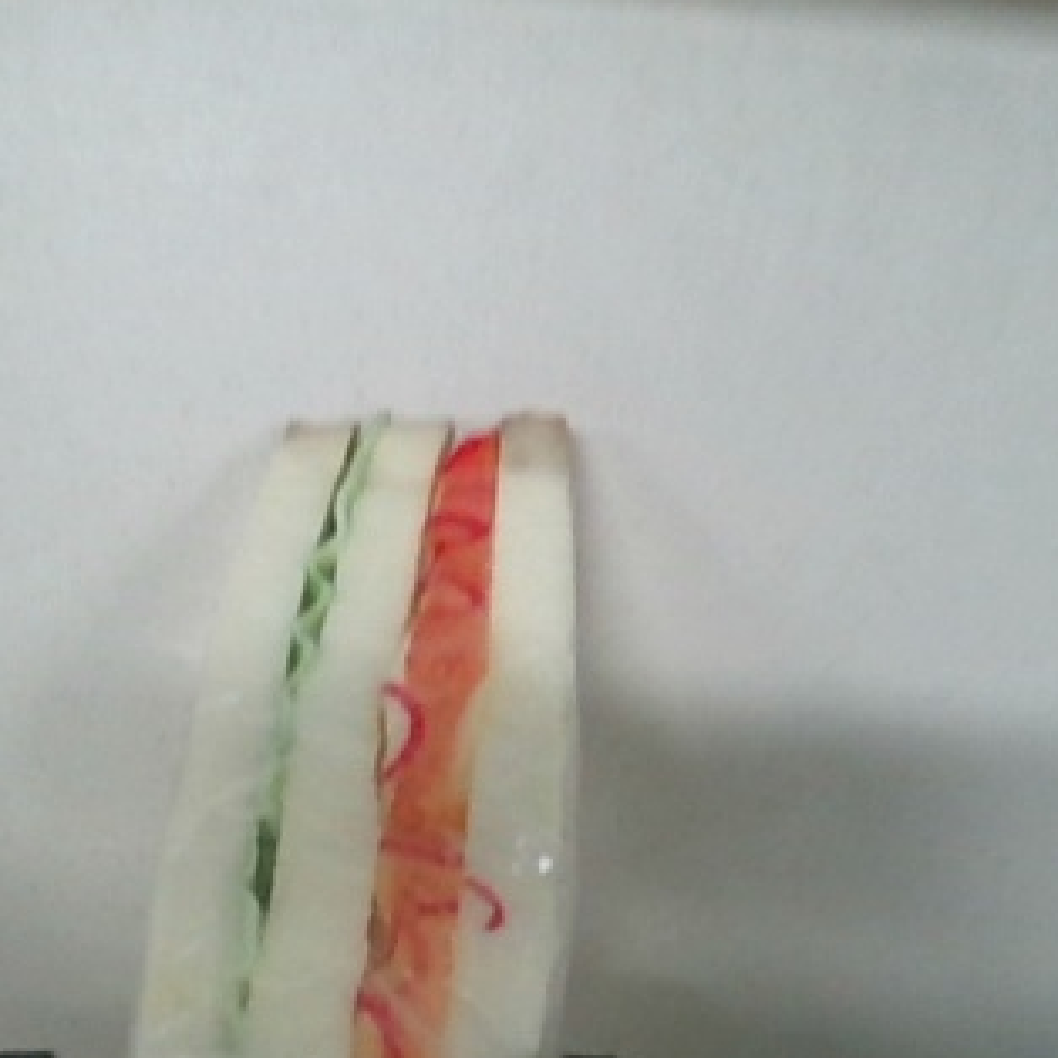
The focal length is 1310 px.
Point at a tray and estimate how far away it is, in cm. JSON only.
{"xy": [1009, 368], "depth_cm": 20.7}
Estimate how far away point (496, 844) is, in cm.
15.5
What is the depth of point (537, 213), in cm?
20.8
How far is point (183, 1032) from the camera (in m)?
0.144
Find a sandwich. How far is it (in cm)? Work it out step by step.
Position in the image: (355, 941)
Edge pixels: (148, 921), (561, 982)
Span in pixels = √((561 − 148)² + (982 − 921)²) = 417 px
Physical span ≈ 4.8 cm
Distance = focal length × physical span ÷ span in pixels = 1310 × 4.8 ÷ 417 = 15.1 cm
